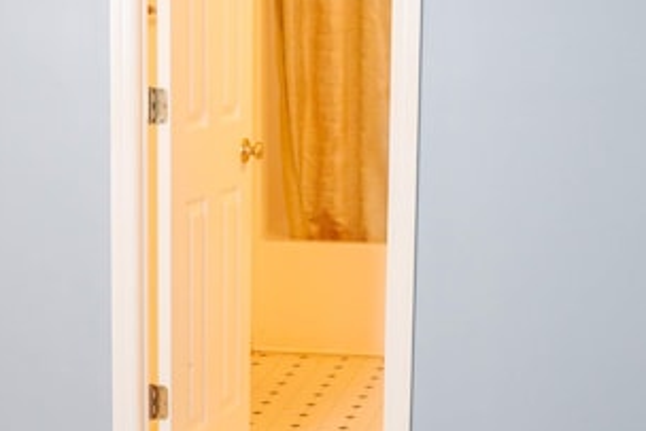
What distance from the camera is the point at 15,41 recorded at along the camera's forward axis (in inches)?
163

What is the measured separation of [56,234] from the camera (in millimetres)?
4161

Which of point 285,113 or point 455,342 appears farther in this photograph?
point 285,113

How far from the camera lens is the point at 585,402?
4026 millimetres

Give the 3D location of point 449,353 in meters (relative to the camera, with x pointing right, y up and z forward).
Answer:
(0.29, -0.32, 4.06)

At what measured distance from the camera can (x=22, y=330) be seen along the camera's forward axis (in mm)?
4197

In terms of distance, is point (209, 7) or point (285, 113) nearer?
point (209, 7)

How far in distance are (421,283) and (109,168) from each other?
0.79 m

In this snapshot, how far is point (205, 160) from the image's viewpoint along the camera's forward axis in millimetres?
4440

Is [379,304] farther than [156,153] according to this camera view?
Yes

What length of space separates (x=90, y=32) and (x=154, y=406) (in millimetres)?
933

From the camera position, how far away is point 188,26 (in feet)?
14.1

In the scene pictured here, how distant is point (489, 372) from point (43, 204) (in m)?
1.13

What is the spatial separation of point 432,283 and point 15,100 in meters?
1.08

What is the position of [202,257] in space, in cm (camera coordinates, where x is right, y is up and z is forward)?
(-31, -11, 444)

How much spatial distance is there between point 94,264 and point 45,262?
0.12 meters

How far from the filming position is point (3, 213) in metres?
4.18

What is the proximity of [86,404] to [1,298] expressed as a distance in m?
0.33

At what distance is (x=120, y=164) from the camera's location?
13.5 feet

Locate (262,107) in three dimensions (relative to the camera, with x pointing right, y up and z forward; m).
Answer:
(-0.23, 0.41, 6.60)

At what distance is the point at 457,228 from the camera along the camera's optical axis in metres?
4.02
